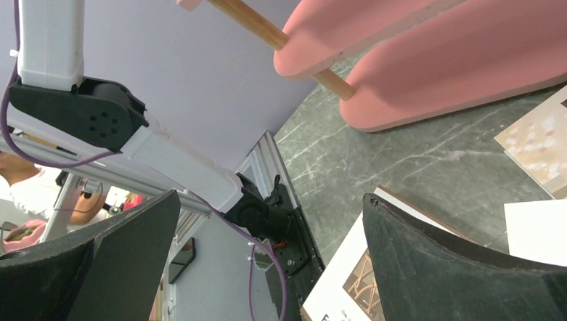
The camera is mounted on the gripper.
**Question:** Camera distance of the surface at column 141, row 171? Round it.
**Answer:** approx. 0.83 m

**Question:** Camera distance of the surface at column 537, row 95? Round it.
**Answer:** approx. 0.37 m

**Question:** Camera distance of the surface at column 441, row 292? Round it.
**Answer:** approx. 0.08 m

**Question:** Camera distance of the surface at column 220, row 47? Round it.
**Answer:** approx. 0.68 m

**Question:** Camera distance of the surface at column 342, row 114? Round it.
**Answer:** approx. 0.59 m

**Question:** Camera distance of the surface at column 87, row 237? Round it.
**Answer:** approx. 0.09 m

